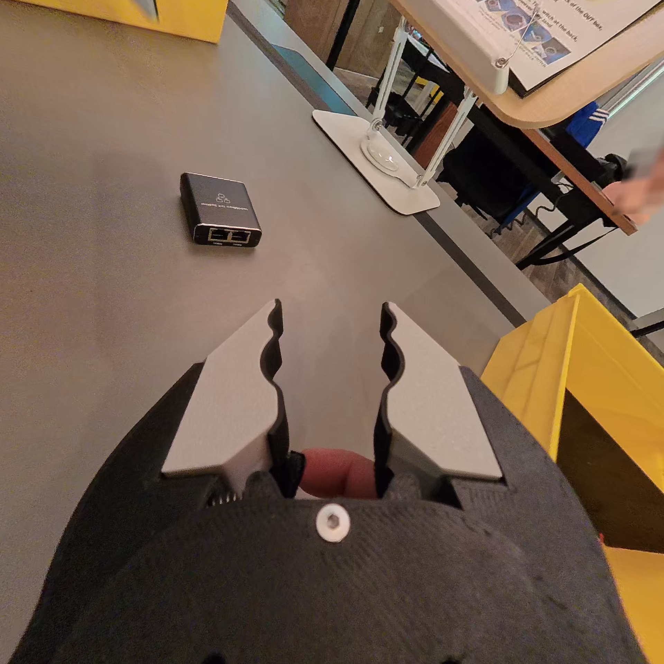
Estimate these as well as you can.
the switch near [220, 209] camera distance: 223 mm.
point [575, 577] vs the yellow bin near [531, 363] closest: Point [575, 577].
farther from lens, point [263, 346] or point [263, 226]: Point [263, 226].
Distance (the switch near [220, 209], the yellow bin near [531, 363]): 288 mm.
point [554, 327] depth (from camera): 261 mm.
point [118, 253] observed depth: 190 mm.
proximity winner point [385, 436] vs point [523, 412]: Point [385, 436].
